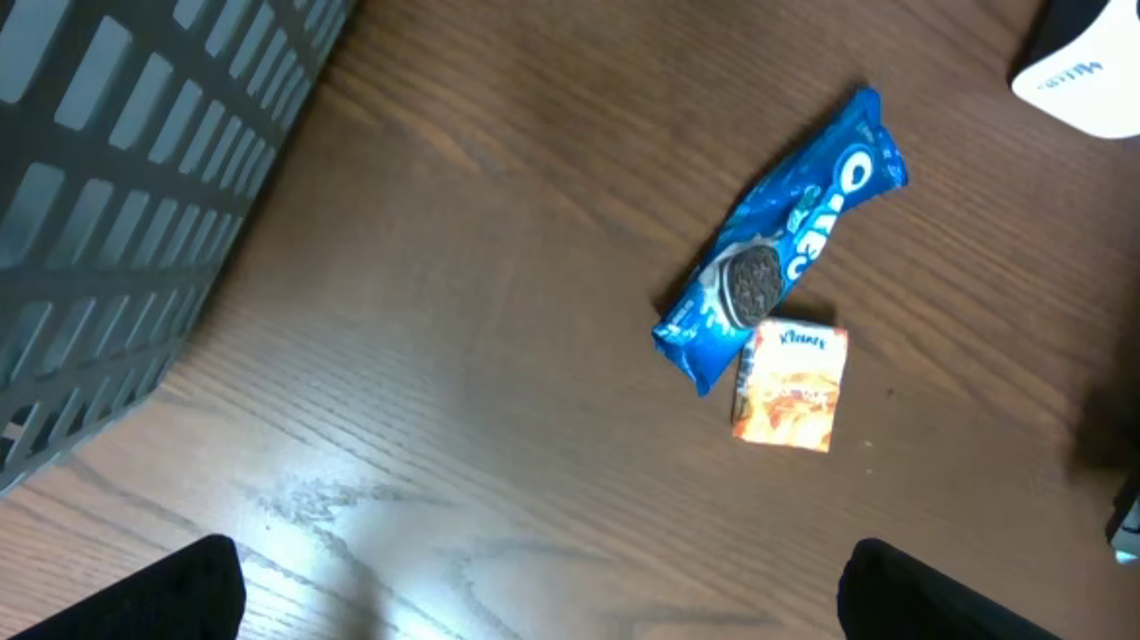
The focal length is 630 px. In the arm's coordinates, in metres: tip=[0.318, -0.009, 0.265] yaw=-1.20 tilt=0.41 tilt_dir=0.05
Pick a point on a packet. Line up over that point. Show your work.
Packet: at (846, 167)
Going straight down, the gripper lands at: (471, 378)
Offset right in the picture ~ 0.199 m
Offset up in the picture ~ 0.118 m
Picture right, in the arm's axes = (cos(yaw), sin(yaw)) = (cos(-1.20), sin(-1.20)) = (0.362, -0.932)
Picture up, in the arm's axes = (-sin(yaw), cos(yaw)) = (0.932, 0.362)
Move = offset right * picture right + offset up * picture up = 0.199 * (0.362, -0.932) + 0.118 * (0.932, 0.362) = (0.182, -0.143) m
New position = tip + move = (0.318, -0.009) + (0.182, -0.143) = (0.500, -0.152) m
Length of the move = sqrt(0.182**2 + (-0.143)**2) = 0.231 m
Already lined up (within 0.02 m)? 0.231 >= 0.02, so no
